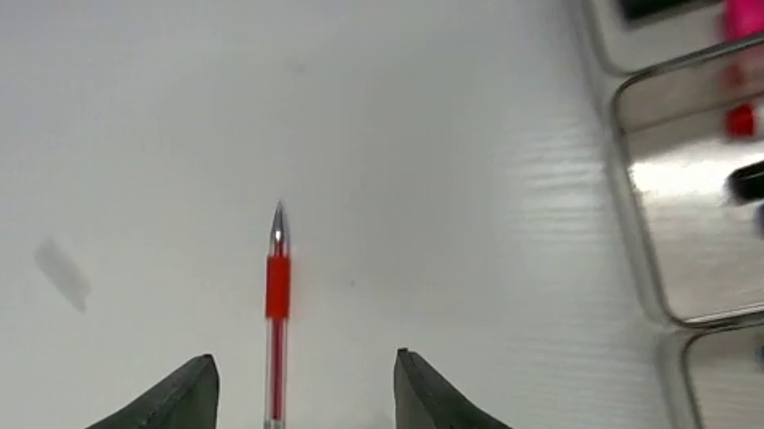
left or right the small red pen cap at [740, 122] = Right
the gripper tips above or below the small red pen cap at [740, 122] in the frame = Below
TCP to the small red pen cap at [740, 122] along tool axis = 11 cm
